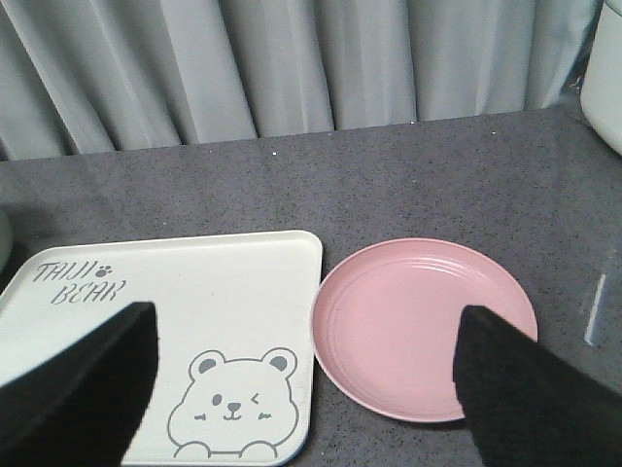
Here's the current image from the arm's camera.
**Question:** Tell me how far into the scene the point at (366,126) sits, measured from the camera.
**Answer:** 30.0 inches or so.

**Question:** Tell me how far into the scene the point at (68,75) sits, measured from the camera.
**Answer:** 29.3 inches or so.

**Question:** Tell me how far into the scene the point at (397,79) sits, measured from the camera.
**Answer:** 27.6 inches or so.

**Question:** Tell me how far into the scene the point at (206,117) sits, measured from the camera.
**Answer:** 30.3 inches or so.

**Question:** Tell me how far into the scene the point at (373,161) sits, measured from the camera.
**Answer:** 27.0 inches or so.

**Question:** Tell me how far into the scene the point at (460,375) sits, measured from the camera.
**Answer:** 4.8 inches or so.

